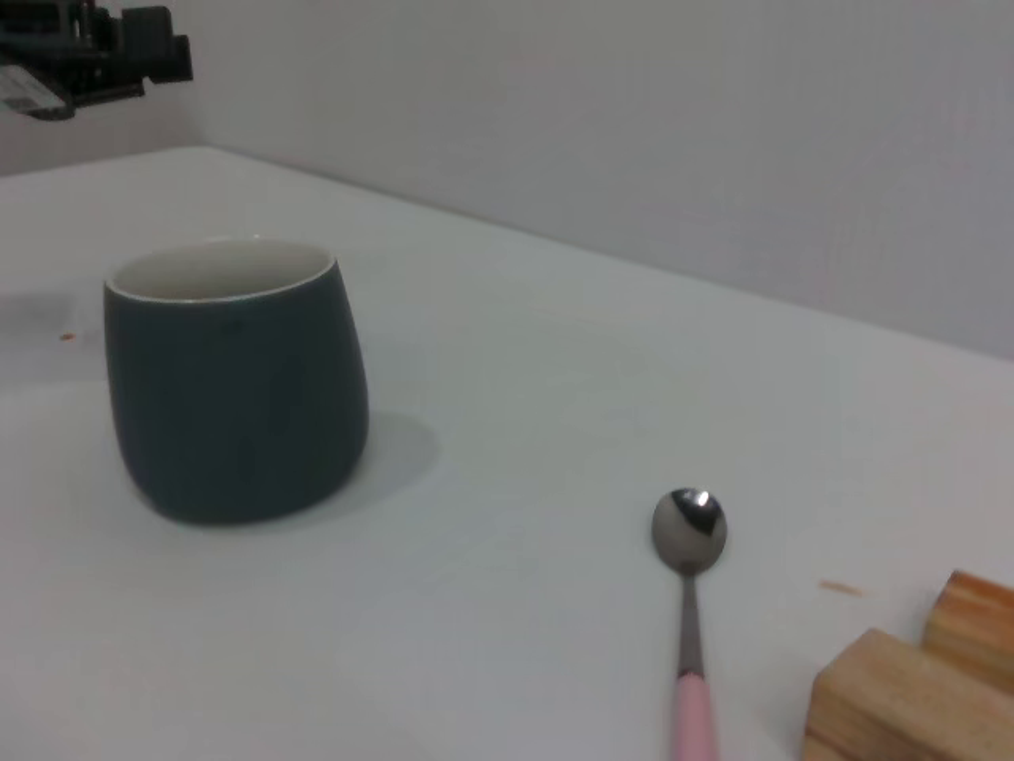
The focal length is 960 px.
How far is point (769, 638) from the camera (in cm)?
29.4
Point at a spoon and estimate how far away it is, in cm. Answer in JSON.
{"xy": [689, 541], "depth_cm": 32.1}
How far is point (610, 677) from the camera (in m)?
0.279
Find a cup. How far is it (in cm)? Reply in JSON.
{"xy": [240, 382], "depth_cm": 32.8}
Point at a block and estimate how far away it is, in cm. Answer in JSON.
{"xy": [903, 698], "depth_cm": 23.0}
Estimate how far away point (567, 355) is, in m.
0.487
